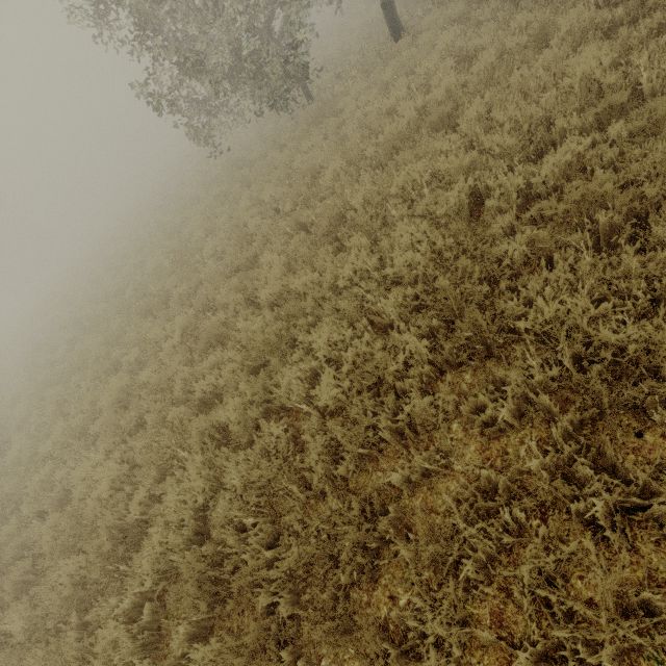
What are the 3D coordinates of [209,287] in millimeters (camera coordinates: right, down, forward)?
(-3032, -1113, 8188)

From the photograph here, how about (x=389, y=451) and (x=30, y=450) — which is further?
(x=30, y=450)

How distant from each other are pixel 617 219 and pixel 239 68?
11.9 meters

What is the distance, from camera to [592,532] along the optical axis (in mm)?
2301

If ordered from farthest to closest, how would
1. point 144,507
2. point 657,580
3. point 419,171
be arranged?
point 419,171 > point 144,507 > point 657,580

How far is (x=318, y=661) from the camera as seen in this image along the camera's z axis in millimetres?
2795

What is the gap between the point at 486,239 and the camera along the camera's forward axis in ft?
13.2

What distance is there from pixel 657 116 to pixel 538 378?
307cm

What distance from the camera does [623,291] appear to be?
295 centimetres

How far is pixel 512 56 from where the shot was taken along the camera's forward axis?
6.39 meters

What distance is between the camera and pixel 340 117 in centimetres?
992

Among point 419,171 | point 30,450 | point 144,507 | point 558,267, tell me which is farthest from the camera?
point 30,450

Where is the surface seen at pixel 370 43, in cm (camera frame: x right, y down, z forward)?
(142, -1081, 1242)

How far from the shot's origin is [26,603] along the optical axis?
17.2 feet

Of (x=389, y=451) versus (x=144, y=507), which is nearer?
(x=389, y=451)

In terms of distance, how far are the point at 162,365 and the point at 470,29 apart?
10540 mm

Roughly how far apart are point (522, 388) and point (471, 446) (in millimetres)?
701

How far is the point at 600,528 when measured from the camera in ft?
7.52

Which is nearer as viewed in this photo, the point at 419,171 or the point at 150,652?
the point at 150,652

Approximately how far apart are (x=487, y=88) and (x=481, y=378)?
5.74 m

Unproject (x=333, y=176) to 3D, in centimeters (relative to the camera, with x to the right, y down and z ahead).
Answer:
(1, -370, 787)

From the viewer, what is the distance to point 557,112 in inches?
183
